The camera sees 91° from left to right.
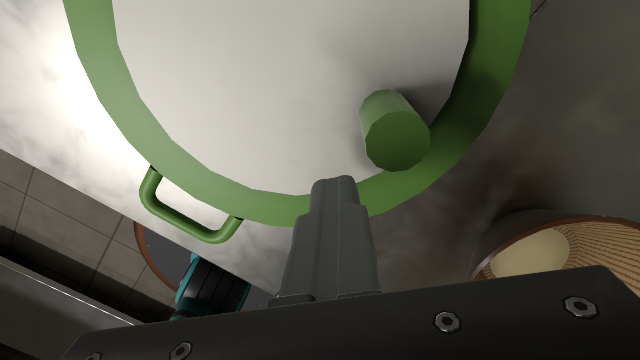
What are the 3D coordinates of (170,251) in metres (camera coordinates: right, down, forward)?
(-0.449, 0.215, 0.952)

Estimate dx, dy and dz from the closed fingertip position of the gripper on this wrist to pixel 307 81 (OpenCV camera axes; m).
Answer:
(-0.014, -0.057, 0.008)

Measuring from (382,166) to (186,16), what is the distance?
11.6 cm

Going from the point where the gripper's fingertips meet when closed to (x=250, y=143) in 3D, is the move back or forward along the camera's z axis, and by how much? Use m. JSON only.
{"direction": "forward", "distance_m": 0.025}

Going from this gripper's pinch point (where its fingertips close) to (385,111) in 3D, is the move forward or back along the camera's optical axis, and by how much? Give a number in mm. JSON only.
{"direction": "back", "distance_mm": 28}

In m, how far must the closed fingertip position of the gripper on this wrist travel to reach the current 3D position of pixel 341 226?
0.044

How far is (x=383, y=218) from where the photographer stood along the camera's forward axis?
378 millimetres

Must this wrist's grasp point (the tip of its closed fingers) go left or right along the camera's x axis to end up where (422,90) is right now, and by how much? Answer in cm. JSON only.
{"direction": "right", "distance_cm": 4.4}

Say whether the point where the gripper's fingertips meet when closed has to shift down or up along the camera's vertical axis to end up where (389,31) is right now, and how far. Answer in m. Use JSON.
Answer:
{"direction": "up", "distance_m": 0.077}

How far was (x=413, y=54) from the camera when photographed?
0.152 m

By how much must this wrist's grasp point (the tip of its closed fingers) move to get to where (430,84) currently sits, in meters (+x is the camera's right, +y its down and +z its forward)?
(0.047, -0.055, 0.006)

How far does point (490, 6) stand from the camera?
0.150 m

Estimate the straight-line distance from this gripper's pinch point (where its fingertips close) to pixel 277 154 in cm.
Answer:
4.7

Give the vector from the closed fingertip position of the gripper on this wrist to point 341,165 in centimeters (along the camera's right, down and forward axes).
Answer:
(0.4, -1.6, 2.8)

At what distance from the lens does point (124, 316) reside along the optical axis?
1482 mm

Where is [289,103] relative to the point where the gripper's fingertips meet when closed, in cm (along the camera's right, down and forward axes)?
(-2.4, -4.7, 1.4)

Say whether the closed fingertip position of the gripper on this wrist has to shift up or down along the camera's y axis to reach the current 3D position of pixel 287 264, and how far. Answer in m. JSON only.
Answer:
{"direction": "down", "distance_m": 0.019}

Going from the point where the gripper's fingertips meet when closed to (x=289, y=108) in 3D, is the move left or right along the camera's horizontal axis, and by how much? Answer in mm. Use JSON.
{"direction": "left", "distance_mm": 24}

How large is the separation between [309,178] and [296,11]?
0.086 meters

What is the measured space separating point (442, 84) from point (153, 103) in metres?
0.151
